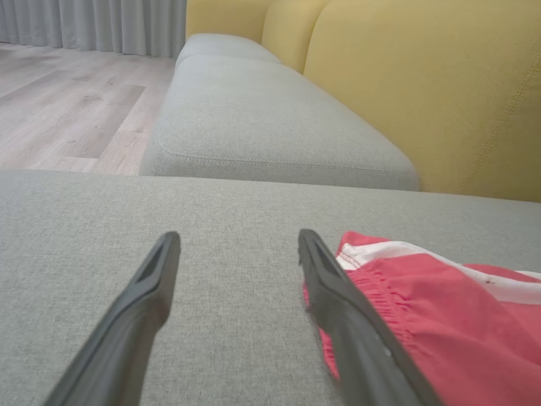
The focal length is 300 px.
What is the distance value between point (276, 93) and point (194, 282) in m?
0.72

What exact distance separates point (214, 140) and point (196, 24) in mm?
2399

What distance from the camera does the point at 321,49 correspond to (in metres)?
1.32

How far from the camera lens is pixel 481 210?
1.397 ft

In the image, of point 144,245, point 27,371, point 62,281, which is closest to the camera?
point 27,371

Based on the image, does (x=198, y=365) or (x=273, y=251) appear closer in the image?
(x=198, y=365)

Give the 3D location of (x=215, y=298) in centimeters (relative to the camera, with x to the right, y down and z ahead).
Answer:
(-4.0, 6.9, 21.0)

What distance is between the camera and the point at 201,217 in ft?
0.96

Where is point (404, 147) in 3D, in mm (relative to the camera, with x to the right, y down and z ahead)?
(320, -134, 759)

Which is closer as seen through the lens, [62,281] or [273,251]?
[62,281]

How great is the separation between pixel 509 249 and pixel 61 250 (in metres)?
0.44

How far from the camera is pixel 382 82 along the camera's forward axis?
2.848ft

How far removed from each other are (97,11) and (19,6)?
0.78 meters

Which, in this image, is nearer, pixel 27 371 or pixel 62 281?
pixel 27 371

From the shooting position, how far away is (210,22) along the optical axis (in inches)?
96.80

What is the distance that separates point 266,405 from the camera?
0.16 meters

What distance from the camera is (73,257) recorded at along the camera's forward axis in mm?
220

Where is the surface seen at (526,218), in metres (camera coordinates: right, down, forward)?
(0.345, 0.021, 0.432)

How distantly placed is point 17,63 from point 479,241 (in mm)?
3208

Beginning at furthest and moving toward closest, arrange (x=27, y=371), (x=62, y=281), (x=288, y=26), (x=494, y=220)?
(x=288, y=26) → (x=494, y=220) → (x=62, y=281) → (x=27, y=371)

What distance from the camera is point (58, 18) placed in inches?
114.51

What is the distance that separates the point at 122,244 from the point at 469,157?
0.63 m

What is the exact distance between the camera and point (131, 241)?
0.807 feet
